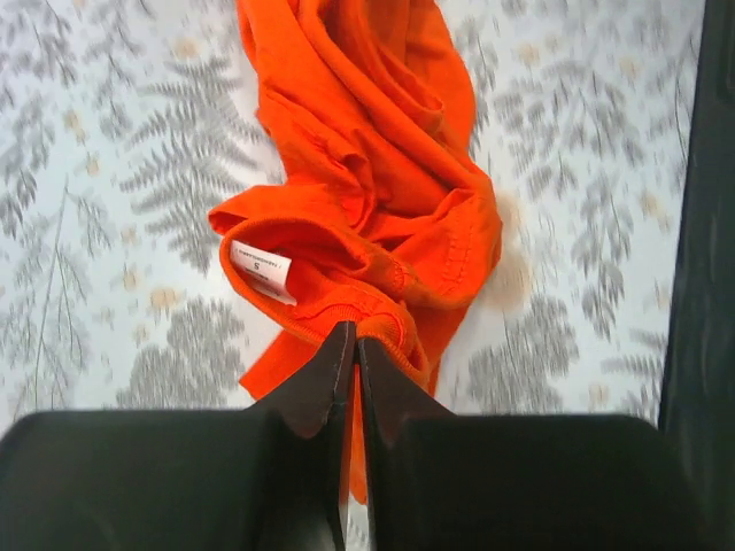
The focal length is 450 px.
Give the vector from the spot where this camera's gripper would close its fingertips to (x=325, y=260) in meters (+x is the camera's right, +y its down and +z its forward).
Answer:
(-0.014, -0.027, 0.066)

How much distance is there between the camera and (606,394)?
274 millimetres

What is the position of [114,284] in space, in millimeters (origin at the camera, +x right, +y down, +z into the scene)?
(-164, 3, 301)

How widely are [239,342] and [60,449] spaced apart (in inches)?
10.51

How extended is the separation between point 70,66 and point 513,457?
1.343 ft

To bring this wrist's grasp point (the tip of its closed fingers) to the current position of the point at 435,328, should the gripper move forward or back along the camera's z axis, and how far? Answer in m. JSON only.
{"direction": "forward", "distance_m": 0.102}

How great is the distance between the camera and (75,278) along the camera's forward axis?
30.3cm

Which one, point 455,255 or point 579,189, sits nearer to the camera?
point 455,255

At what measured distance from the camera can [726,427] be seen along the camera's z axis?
26.6 centimetres

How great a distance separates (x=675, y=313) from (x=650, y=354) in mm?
31

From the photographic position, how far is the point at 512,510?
1.13 inches

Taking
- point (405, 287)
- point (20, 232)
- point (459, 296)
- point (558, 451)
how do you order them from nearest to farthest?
point (558, 451), point (405, 287), point (459, 296), point (20, 232)

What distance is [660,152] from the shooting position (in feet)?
0.970

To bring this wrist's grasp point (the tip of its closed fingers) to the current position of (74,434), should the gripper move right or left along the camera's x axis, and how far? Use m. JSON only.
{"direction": "left", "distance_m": 0.019}

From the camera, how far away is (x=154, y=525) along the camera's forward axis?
1.11 inches

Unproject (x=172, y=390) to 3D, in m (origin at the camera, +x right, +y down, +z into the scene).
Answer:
(-0.119, 0.071, 0.288)

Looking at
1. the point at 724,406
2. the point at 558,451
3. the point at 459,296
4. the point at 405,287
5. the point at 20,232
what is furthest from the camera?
the point at 20,232

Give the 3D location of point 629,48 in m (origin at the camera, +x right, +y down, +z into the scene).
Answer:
(0.188, -0.160, 0.308)

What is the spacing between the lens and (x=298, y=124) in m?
0.257

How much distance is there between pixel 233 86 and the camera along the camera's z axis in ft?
1.046

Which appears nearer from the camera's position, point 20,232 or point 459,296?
point 459,296

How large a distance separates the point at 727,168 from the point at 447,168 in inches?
7.50

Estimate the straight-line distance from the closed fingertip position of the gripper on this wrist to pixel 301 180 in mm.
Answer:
150

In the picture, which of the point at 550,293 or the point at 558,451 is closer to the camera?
the point at 558,451

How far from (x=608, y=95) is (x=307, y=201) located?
0.222 m

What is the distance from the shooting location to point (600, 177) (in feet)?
0.968

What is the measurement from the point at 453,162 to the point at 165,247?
0.642ft
